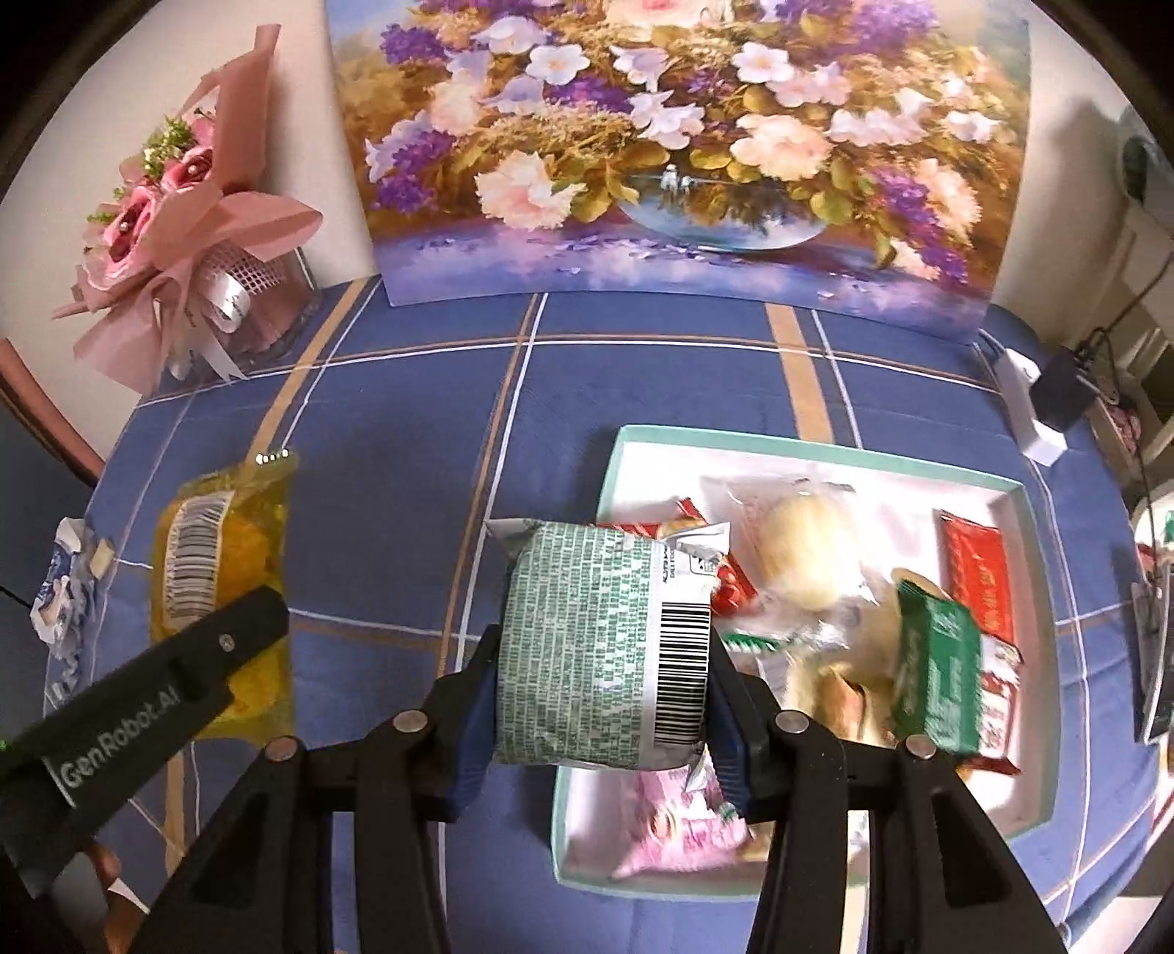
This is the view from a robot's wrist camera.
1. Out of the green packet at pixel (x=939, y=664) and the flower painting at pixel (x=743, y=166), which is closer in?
the green packet
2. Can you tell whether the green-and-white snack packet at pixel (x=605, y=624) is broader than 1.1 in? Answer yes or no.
yes
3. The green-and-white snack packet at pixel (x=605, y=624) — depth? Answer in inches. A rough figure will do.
4 in
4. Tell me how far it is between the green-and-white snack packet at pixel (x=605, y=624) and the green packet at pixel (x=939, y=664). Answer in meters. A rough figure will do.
0.15 m
